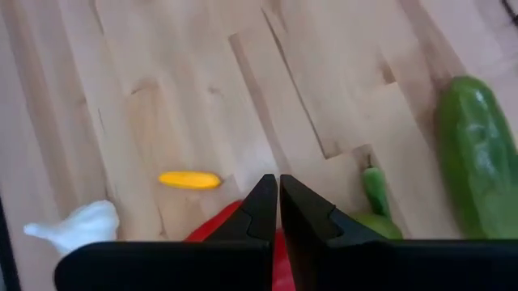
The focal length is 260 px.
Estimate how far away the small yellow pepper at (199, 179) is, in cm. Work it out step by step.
Physical span ≈ 6.5 cm
Edges: (158, 178), (222, 181)
Span in the image = sqrt((222 - 158)^2 + (181 - 178)^2) = 64 px
Depth = focal length * physical span / span in the image = 260 * 6.5 / 64 = 26.4 cm
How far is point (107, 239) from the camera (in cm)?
24.9
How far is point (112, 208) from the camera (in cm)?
26.6
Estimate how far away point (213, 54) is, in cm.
27.5
